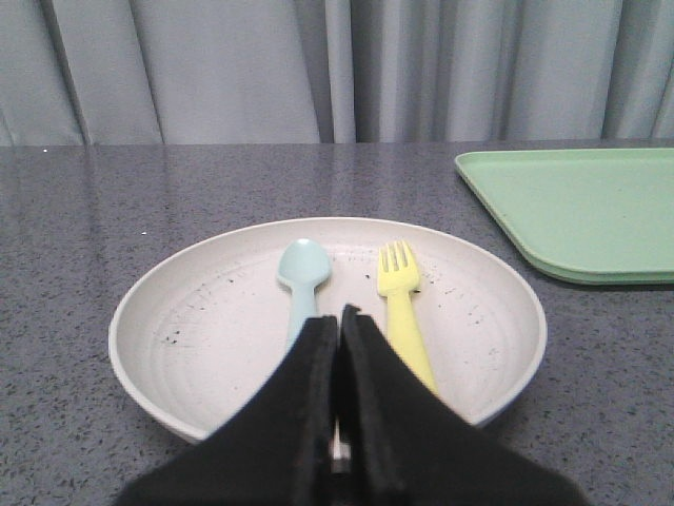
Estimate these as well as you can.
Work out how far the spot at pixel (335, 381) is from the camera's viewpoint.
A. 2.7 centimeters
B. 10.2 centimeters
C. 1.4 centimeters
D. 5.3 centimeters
B. 10.2 centimeters
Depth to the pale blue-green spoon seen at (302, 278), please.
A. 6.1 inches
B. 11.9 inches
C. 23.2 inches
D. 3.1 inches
B. 11.9 inches
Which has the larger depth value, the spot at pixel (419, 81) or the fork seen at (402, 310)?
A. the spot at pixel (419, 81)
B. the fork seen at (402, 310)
A. the spot at pixel (419, 81)
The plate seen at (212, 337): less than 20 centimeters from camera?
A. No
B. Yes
A. No
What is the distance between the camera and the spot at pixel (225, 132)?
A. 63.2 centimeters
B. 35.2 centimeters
A. 63.2 centimeters
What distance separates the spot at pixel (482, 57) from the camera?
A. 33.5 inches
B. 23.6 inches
B. 23.6 inches
